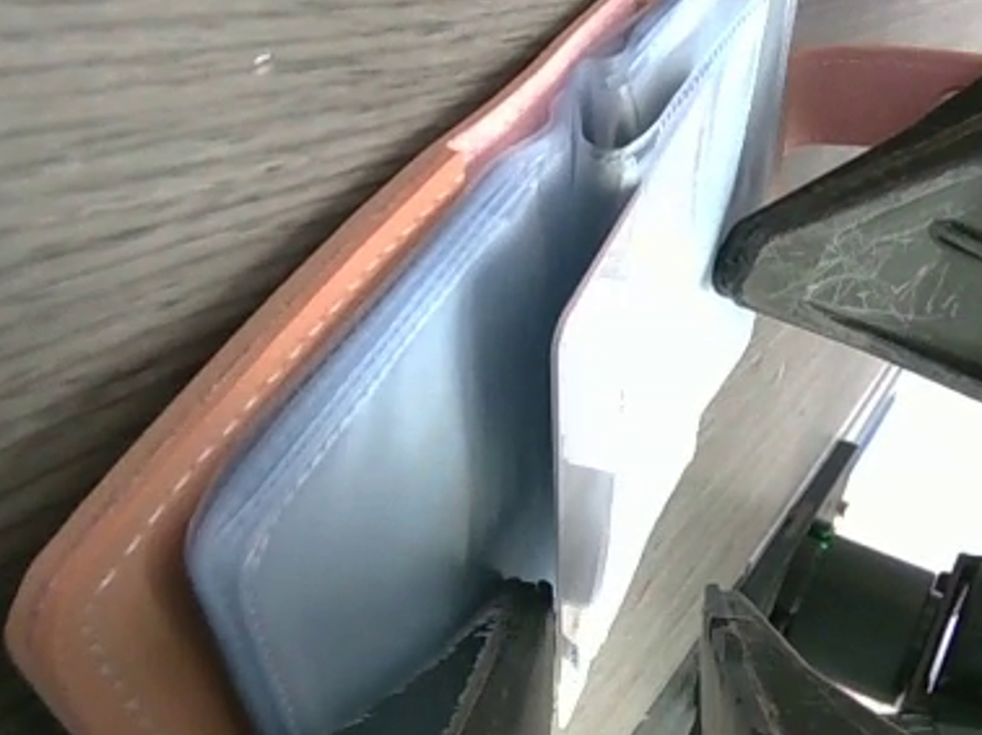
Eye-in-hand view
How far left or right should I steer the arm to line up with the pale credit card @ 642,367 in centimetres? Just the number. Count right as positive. 0.3
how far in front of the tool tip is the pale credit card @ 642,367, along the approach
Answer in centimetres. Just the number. 2.5
